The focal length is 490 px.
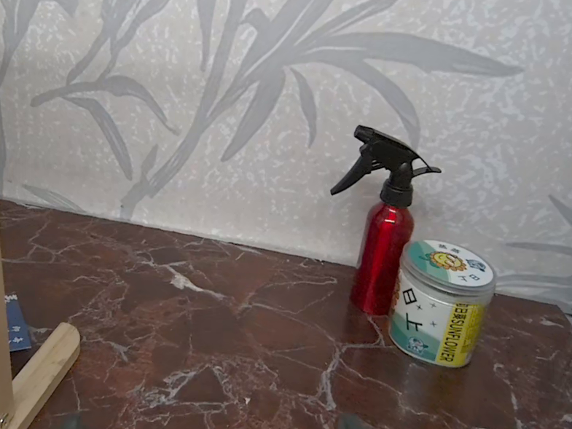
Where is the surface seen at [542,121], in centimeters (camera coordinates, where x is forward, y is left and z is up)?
(61.9, -29.1, 10.5)

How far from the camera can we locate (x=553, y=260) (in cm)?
68.7

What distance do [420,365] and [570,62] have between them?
35.6 centimetres

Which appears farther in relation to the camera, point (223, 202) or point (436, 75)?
point (223, 202)

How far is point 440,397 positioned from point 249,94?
1.212 feet

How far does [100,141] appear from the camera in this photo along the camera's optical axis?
2.132 ft

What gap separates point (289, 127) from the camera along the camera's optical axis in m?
0.634

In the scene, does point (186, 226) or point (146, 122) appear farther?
point (186, 226)

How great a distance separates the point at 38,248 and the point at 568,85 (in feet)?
2.096

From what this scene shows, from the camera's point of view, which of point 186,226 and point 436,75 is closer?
point 436,75

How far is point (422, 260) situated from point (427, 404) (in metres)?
0.119

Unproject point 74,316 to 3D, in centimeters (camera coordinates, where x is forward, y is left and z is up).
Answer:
(47.5, 21.3, -9.4)

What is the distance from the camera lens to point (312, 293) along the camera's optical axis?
0.583 m

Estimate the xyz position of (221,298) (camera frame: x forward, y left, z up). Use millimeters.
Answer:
(544, 74, -83)

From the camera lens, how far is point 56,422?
0.377 meters

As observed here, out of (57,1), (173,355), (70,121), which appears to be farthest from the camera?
(70,121)

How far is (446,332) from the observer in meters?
0.504

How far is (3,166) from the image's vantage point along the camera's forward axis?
26.32 inches

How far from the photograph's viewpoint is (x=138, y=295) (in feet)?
1.716

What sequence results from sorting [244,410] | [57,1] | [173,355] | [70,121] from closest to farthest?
1. [244,410]
2. [173,355]
3. [57,1]
4. [70,121]

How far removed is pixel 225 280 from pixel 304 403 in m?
0.173

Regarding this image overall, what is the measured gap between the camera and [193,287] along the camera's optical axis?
55.1cm

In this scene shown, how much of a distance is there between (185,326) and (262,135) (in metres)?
0.256
